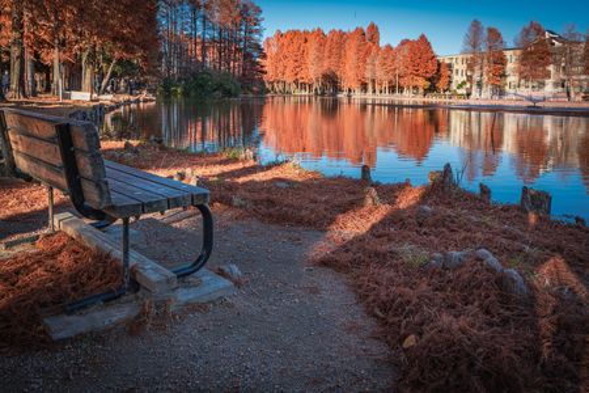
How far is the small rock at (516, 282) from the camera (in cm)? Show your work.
Endpoints: (505, 268), (524, 295)
True span ≈ 23.3 cm
Apparent span = √((524 − 505)² + (295 − 268)²) = 33 px
Focal length ≈ 520 px
Depth = focal length × true span / apparent span = 520 × 23.3 / 33 = 367.2 cm
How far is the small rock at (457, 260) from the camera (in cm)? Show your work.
Endpoints: (443, 259), (466, 259)
True span ≈ 18.3 cm
Apparent span = 466 − 443 = 23 px
Depth = focal length × true span / apparent span = 520 × 18.3 / 23 = 413.7 cm
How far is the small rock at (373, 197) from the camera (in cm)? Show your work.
Endpoints: (372, 186), (372, 205)
True span ≈ 27.2 cm
Apparent span = 205 − 186 = 19 px
Depth = focal length × true span / apparent span = 520 × 27.2 / 19 = 744.4 cm
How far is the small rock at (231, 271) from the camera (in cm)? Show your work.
Endpoints: (218, 267), (242, 276)
True span ≈ 20.7 cm
Apparent span = √((242 − 218)² + (276 − 267)²) = 26 px
Depth = focal length × true span / apparent span = 520 × 20.7 / 26 = 414.0 cm
